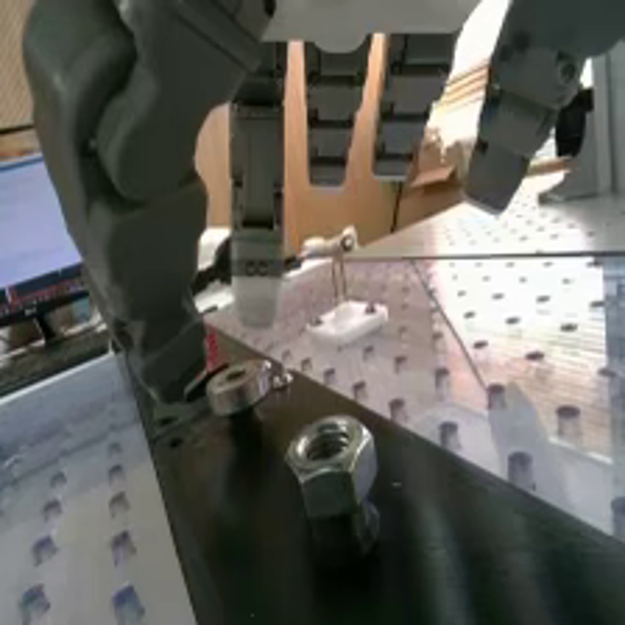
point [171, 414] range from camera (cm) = 18.1
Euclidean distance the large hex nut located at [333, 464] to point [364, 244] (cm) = 310.2
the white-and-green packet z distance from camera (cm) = Can't see any white-and-green packet.
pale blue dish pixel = Can't see any pale blue dish.
